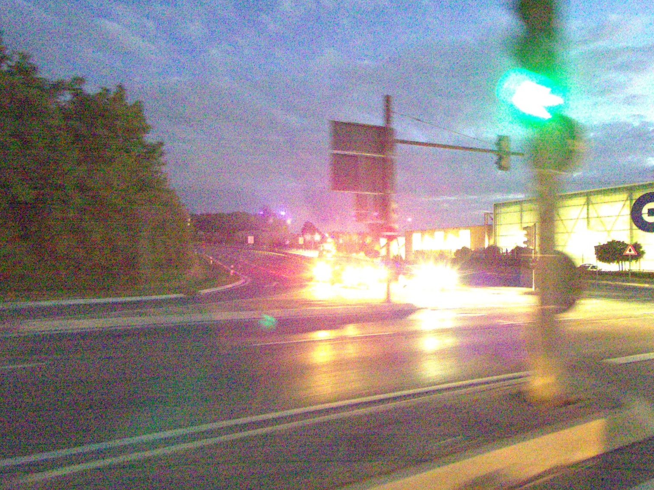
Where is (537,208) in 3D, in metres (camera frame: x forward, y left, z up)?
(3.82, -1.98, 0.33)

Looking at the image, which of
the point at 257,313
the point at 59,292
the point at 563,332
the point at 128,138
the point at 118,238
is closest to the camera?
the point at 563,332

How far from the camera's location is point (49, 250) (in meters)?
21.2

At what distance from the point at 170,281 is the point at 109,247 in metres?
7.68

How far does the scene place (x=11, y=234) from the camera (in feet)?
65.1

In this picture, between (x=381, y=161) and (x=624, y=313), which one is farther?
(x=381, y=161)

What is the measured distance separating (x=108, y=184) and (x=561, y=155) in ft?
84.8

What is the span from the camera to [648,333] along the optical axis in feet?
27.4

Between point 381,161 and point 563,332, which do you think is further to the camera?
point 381,161

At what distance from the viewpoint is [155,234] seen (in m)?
29.4

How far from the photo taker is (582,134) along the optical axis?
377 centimetres

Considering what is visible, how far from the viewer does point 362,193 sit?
48.1 feet

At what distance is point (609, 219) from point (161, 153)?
56.3m

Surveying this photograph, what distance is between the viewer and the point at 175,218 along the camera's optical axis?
38959mm

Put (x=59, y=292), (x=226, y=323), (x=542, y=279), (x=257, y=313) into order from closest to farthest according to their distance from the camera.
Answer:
1. (x=542, y=279)
2. (x=226, y=323)
3. (x=257, y=313)
4. (x=59, y=292)

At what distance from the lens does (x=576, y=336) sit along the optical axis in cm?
817

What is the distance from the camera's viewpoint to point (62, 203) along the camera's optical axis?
784 inches

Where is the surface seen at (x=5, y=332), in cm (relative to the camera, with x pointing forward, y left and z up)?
(907, 641, -169)

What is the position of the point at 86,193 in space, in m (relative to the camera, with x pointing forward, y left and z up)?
(21.95, 11.74, 2.43)

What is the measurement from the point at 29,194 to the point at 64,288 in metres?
4.38

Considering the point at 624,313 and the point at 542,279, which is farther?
the point at 624,313

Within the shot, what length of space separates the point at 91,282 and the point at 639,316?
23.3 meters

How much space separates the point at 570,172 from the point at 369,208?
36.2 ft
